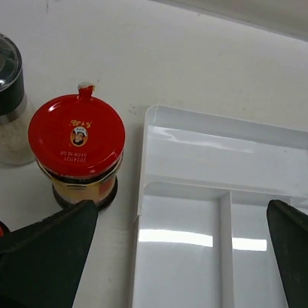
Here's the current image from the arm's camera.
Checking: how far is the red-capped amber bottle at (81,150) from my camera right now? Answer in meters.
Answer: Estimated at 0.203 m.
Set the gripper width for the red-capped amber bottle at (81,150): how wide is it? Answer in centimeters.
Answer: Close to 6.4 cm.
